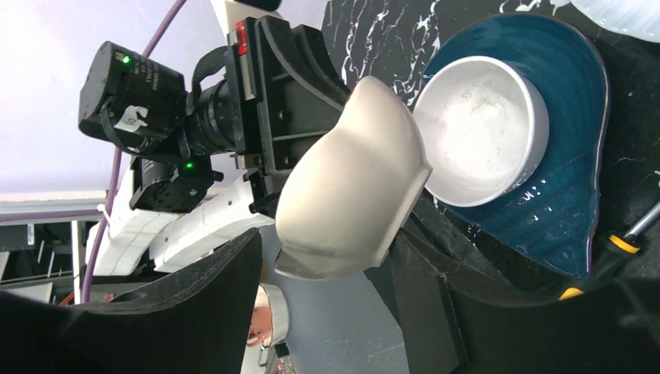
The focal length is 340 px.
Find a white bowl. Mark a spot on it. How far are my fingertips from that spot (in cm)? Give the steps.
Where the fingertips would meet: pixel (326, 233), depth: about 14.9 cm
White bowl: pixel (479, 113), depth: about 28.5 cm
Forward = object depth - fingertip depth = 28.5 - 14.9 = 13.6 cm
Right of the fingertips: about 12.9 cm
Down from the fingertips: about -8.4 cm
Straight-line distance = sqrt(forward^2 + right^2 + down^2) = sqrt(13.6^2 + 12.9^2 + (-8.4)^2) = 20.5 cm
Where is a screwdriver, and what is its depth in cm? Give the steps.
Position in the image: (619, 245)
Opposite edges: (604, 244), (622, 264)
Size in the image = sqrt((622 - 604)^2 + (264 - 244)^2) = 27 px
Physical size: about 1.6 cm
Depth = focal length * physical size / size in the image = 340 * 1.6 / 27 = 20.1 cm
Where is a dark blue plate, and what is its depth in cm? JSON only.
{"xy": [542, 218], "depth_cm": 24.2}
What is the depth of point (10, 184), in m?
0.595
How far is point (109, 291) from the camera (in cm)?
43.8
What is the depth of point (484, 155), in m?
0.284
